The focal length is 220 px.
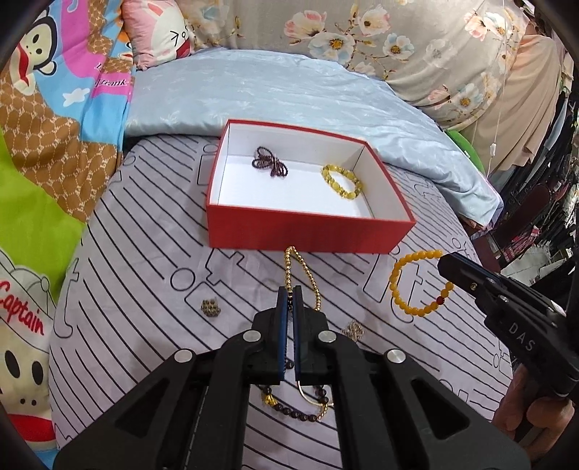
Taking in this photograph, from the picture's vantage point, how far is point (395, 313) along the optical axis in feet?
0.753

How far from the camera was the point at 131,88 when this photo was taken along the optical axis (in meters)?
0.349

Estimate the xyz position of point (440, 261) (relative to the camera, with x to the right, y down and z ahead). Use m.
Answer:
(0.118, 0.021, 0.144)

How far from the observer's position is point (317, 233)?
0.222 metres

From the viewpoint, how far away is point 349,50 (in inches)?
31.26

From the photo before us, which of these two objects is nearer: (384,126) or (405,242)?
(405,242)

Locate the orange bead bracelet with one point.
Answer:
[420,284]

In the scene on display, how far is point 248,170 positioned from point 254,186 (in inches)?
1.42

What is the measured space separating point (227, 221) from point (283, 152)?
19.5 centimetres

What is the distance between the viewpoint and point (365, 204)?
0.333 meters

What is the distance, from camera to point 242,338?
0.076 m

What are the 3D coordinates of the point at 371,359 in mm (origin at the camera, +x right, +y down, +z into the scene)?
(30, 46, 69)

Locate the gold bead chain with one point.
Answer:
(309,274)

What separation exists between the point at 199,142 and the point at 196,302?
10.77 inches

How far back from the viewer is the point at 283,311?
9.8 centimetres

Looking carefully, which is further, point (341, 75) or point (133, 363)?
point (341, 75)

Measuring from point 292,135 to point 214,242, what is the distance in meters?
0.207

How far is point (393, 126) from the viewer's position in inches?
21.33

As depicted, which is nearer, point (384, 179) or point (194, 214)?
point (194, 214)
